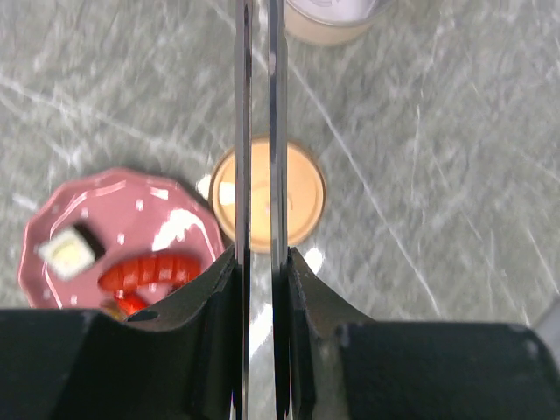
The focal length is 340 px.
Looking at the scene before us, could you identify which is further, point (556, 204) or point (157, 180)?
point (556, 204)

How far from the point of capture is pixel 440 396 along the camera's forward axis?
0.097ft

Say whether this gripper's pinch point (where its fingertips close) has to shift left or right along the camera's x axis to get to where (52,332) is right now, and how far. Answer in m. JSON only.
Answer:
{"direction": "left", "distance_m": 0.016}

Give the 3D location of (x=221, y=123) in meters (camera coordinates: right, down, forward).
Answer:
(-0.054, -0.084, 0.326)

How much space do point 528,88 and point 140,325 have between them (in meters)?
0.418

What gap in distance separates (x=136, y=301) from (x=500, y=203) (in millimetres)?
386

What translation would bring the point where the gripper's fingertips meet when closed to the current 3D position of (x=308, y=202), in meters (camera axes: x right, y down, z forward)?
(0.035, -0.027, 0.186)

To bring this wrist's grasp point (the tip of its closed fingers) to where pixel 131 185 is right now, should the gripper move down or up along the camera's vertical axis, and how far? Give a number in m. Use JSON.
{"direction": "up", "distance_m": 0.043}

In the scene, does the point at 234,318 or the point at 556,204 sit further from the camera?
the point at 556,204

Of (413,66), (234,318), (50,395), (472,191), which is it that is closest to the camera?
(50,395)

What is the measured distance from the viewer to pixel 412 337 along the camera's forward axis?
33 mm

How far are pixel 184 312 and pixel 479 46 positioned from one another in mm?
381

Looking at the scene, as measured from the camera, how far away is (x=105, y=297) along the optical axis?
0.337 meters

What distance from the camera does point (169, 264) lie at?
313 mm

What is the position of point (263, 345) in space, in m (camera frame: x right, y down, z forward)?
(-0.016, 0.143, 0.368)

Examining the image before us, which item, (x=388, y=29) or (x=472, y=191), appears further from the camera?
(x=472, y=191)

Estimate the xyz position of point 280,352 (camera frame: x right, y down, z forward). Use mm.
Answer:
(0, 42, 102)

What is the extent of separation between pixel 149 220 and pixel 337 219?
0.185 metres

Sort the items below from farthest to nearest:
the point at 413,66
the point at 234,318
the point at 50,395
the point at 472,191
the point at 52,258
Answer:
the point at 472,191 > the point at 413,66 > the point at 52,258 > the point at 234,318 > the point at 50,395

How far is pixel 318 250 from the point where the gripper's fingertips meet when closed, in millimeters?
212

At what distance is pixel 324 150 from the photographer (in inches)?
13.28

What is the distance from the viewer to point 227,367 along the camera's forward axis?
0.351 ft

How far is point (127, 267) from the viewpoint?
1.022 ft

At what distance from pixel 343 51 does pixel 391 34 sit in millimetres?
49

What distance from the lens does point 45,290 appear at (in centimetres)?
32.8

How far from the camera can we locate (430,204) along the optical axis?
13.96 inches

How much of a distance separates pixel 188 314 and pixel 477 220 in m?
0.367
